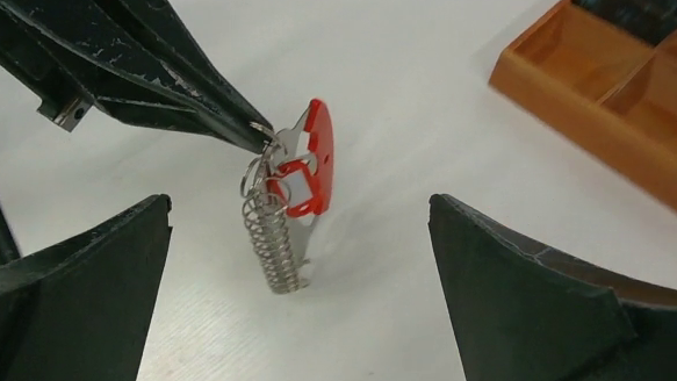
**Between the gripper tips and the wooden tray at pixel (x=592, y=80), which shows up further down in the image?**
The gripper tips.

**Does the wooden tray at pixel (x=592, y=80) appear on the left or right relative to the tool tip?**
Right.

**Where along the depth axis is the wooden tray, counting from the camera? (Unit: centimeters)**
41.9 cm.

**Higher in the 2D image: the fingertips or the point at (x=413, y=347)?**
The fingertips.

